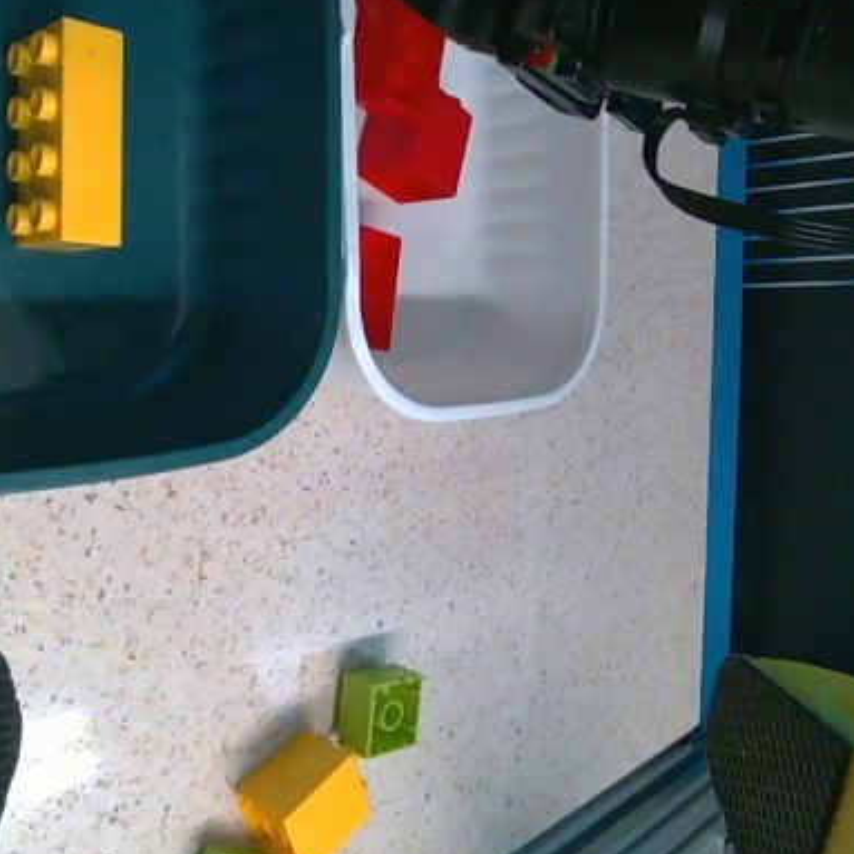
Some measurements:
[INFO] longest side of the yellow-orange lego near (65, 110): 6.5 cm
